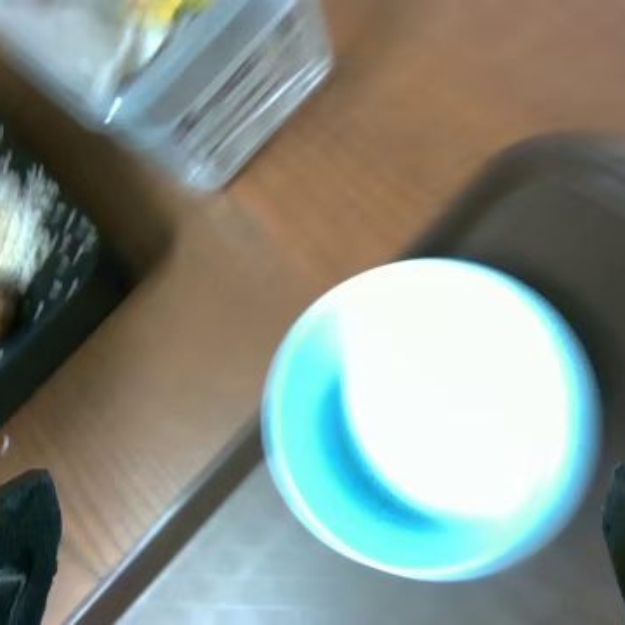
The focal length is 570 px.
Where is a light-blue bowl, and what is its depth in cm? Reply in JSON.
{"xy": [427, 546], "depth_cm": 22.2}
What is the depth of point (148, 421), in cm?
29.7
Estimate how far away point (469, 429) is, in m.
0.253
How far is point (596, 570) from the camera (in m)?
0.229
